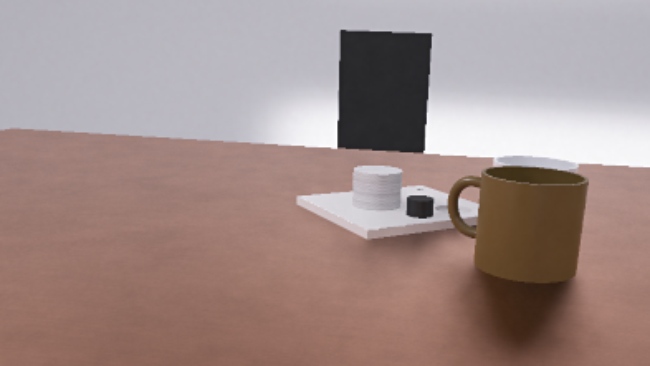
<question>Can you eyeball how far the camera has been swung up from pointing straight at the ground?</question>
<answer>79 degrees</answer>
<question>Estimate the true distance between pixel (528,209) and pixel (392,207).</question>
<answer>0.220 m</answer>
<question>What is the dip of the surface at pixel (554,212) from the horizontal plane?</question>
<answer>90 degrees</answer>
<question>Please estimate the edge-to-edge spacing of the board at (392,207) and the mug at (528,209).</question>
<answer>0.058 m</answer>
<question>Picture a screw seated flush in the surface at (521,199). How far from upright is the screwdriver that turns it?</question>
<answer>90 degrees</answer>
